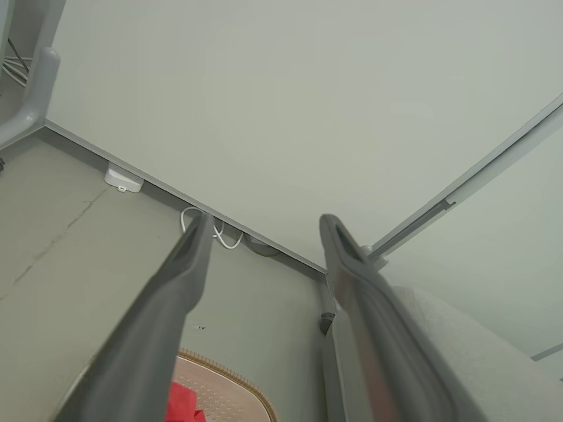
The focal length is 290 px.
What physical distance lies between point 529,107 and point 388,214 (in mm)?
411

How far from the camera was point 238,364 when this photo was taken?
632 mm

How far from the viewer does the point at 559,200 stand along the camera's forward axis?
0.795 meters

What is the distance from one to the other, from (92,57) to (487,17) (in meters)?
0.804

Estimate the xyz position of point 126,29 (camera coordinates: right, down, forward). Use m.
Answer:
(-0.307, -0.361, 0.542)

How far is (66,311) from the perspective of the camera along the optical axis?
1.615 feet

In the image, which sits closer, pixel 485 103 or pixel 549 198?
pixel 485 103

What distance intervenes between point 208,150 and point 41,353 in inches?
19.71

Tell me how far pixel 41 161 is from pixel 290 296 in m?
0.745

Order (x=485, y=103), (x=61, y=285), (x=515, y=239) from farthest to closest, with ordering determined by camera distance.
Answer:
(x=515, y=239) → (x=485, y=103) → (x=61, y=285)

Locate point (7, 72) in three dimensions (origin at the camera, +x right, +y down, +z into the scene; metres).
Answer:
(-0.782, -0.395, 0.755)

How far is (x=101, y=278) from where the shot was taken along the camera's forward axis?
0.568m

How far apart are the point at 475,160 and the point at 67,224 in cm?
97.9

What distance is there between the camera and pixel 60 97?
2.022ft

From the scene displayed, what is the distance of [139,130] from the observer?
0.668m

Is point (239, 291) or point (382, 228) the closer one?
point (239, 291)

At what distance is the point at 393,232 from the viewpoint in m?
0.874

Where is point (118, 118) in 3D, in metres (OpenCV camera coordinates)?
(-0.379, -0.216, 0.649)

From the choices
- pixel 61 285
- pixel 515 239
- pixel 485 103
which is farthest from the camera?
pixel 515 239

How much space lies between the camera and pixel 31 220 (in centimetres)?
55.4

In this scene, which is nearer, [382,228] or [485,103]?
[485,103]

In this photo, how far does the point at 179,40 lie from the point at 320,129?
355 mm

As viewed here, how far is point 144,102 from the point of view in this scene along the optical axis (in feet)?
2.064
